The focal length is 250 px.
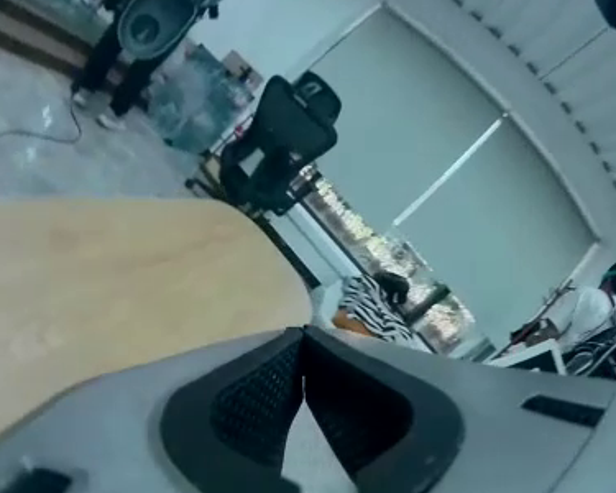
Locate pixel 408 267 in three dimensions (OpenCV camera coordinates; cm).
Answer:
(91.2, 20.0, 221.7)

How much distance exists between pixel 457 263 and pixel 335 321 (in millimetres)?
1340

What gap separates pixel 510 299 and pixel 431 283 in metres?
0.85

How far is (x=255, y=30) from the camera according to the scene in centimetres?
179.0

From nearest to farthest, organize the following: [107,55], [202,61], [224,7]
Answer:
[107,55], [202,61], [224,7]

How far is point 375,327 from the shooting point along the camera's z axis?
1.56m

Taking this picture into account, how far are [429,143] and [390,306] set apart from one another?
1.43 m

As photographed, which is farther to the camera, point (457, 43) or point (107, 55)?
point (457, 43)

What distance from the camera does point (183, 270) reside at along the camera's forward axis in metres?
0.45

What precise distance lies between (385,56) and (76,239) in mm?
2543

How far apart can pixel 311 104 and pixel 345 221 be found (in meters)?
1.29

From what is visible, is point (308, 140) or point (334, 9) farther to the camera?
point (334, 9)

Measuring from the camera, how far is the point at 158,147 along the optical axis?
4.885 ft

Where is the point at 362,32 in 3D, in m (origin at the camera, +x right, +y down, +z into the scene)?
(0.550, -1.980, 1.792)

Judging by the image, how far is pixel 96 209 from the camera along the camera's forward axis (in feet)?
1.10

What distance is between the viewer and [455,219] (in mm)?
2052

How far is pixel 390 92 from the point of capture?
1905 millimetres

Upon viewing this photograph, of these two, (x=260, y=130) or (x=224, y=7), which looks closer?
(x=260, y=130)

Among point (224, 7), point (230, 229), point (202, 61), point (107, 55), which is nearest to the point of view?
point (230, 229)

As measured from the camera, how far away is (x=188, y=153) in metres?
1.81

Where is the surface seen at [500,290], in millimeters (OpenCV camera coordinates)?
(1814, 461, 2072)

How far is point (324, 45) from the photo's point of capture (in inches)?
70.22

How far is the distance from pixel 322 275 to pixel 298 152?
118.7 centimetres
